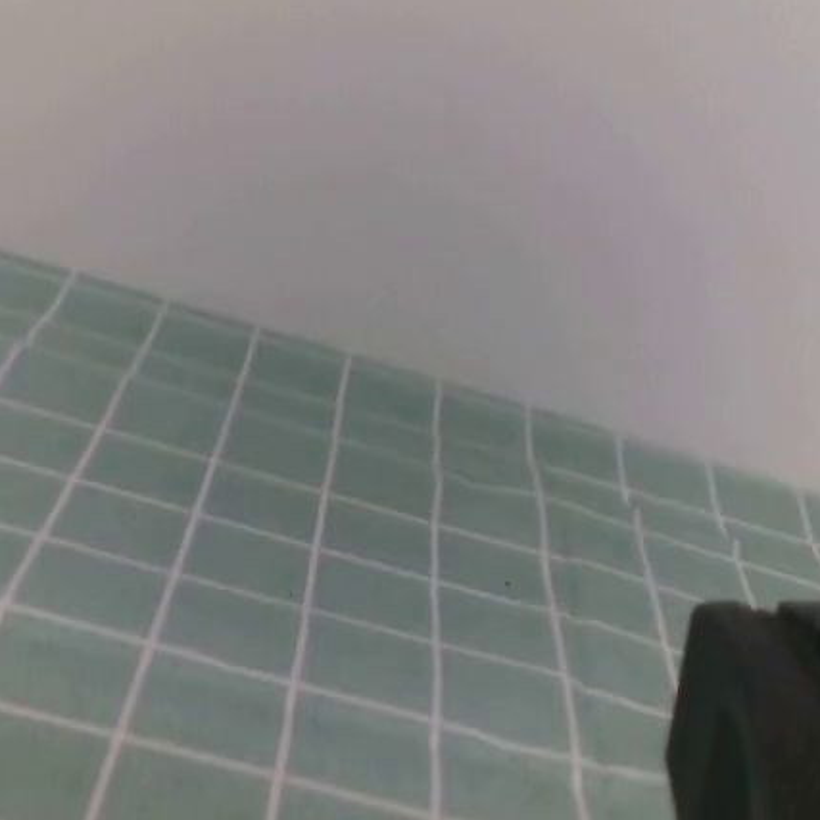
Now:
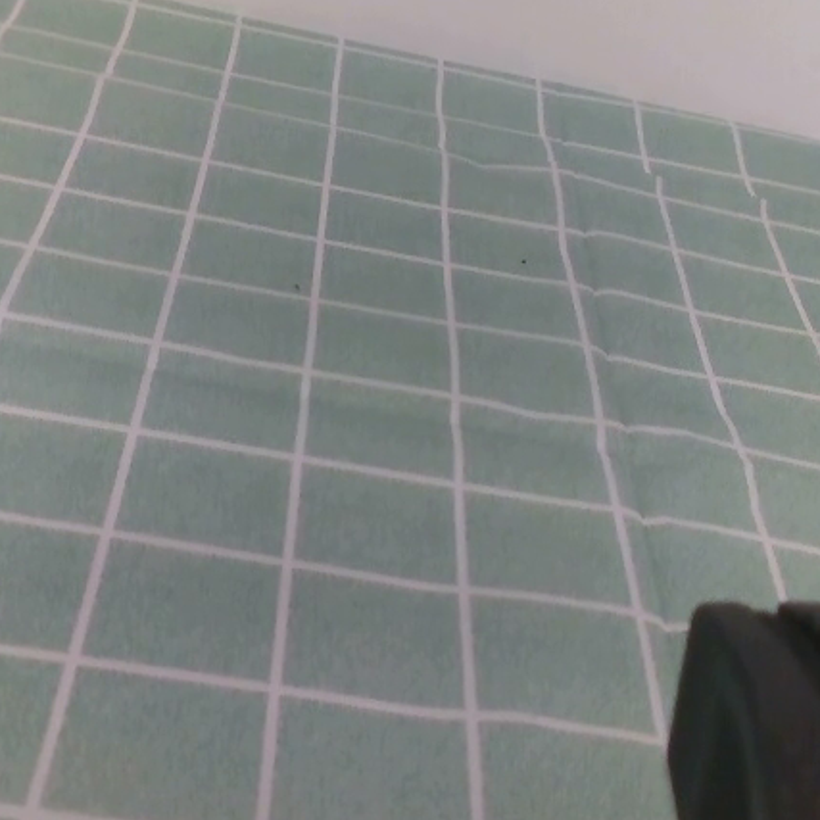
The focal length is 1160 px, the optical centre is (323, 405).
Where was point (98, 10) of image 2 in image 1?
[130, 312]
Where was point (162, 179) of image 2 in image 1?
[171, 476]
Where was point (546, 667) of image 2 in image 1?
out of view
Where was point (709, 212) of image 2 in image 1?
[685, 548]
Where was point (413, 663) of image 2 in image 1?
out of view
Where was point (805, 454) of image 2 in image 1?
hidden
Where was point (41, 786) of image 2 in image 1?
out of view
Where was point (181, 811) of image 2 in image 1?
out of view
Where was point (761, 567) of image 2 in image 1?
out of view
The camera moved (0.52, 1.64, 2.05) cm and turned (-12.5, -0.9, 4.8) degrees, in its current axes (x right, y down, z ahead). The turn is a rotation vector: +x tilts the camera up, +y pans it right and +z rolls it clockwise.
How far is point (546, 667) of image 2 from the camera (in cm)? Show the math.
Match in image 1: out of view, so can't triangulate
Estimated depth: about 27.4 cm
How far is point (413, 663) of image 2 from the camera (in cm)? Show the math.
Match in image 1: out of view, so can't triangulate
Estimated depth: about 27.3 cm
